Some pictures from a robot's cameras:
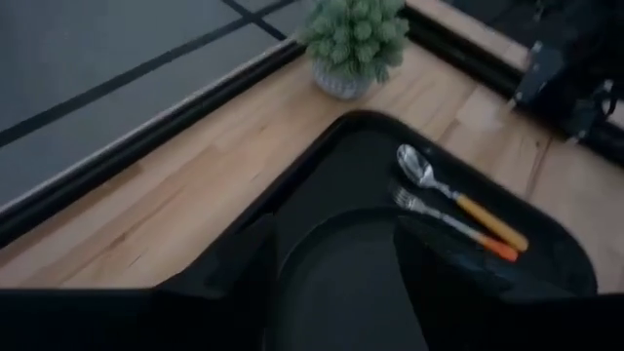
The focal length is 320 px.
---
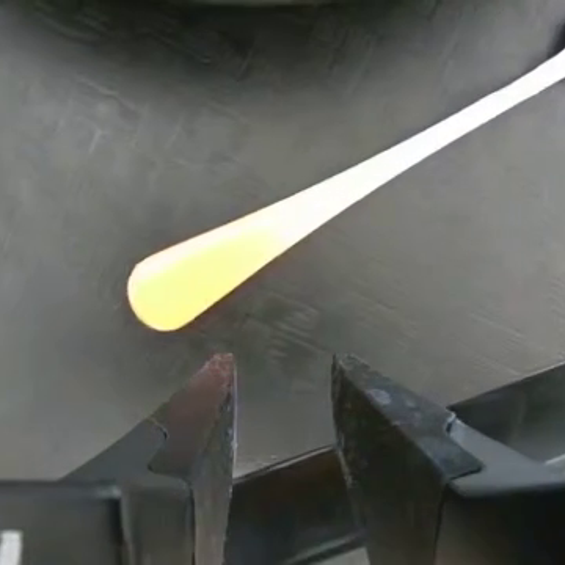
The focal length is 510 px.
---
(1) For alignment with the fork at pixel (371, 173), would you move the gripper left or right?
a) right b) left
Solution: a
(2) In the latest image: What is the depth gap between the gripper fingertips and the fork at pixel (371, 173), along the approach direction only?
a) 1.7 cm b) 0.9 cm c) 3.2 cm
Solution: c
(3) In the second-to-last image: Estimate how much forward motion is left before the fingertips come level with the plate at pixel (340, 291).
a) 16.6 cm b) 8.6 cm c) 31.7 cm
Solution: a
